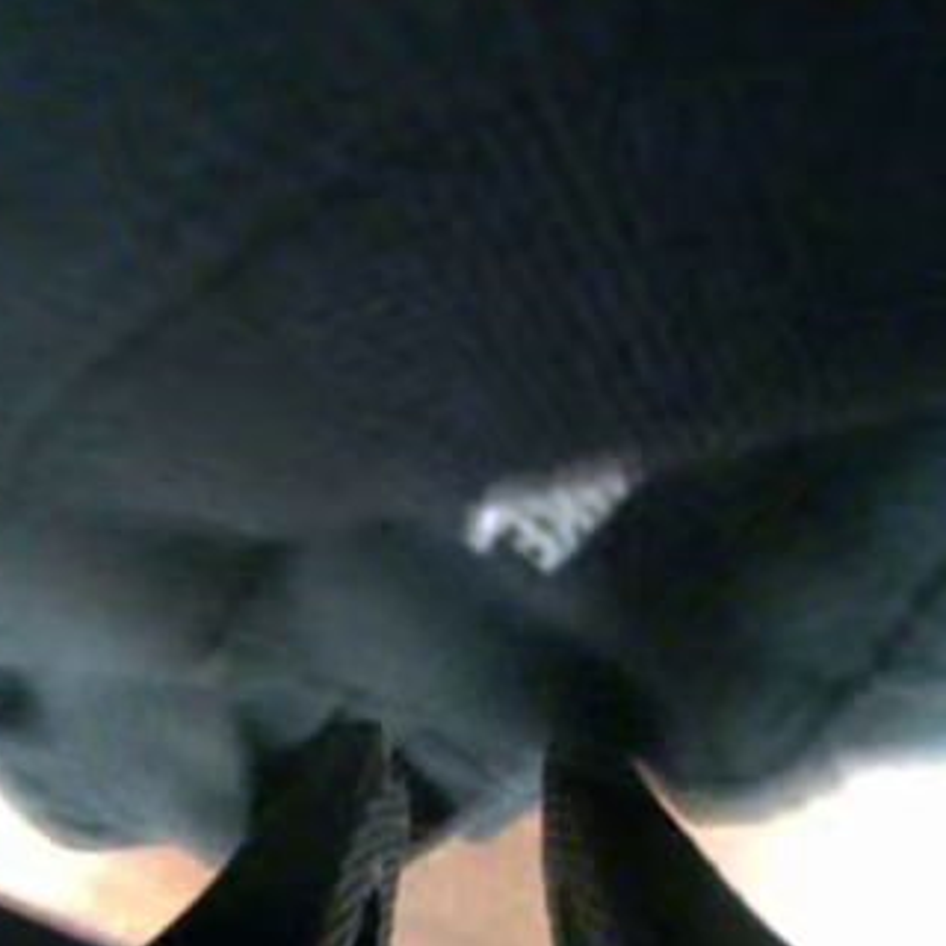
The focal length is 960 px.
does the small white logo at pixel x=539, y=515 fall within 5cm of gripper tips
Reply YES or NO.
YES
